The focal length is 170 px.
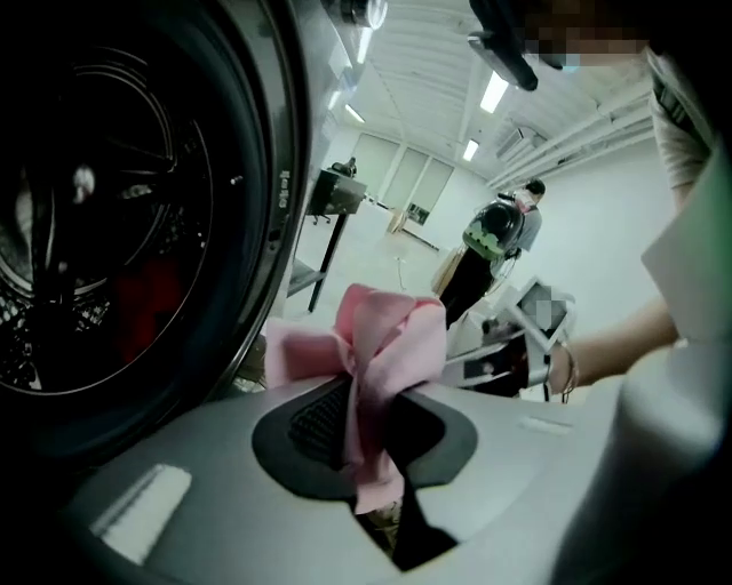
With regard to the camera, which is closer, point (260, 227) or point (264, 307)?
point (260, 227)

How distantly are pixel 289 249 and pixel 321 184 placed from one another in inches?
12.78

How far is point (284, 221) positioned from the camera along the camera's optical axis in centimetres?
22.9

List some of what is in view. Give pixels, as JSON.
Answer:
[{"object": "washer drum", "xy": [104, 230]}, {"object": "backpack", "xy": [503, 230]}]

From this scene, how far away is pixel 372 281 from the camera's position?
197.3 cm

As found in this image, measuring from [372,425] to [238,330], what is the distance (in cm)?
26.0

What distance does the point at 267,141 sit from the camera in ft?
0.405

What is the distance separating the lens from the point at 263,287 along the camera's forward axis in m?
0.264

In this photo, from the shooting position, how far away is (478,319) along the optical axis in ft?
4.169

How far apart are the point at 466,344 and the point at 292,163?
1487mm

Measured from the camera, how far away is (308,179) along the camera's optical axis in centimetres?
21.2

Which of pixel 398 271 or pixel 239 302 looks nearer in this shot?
pixel 239 302

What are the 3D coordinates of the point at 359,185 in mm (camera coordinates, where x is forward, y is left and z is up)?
(674, 13, 450)

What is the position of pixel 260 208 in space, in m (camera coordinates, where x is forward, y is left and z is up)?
(0.173, 0.119, 0.095)

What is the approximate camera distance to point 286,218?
229 millimetres

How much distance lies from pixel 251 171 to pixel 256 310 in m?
0.221

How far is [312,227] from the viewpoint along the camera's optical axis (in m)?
2.693

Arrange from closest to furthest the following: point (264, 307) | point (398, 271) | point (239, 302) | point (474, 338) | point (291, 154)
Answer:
point (291, 154) → point (239, 302) → point (264, 307) → point (474, 338) → point (398, 271)
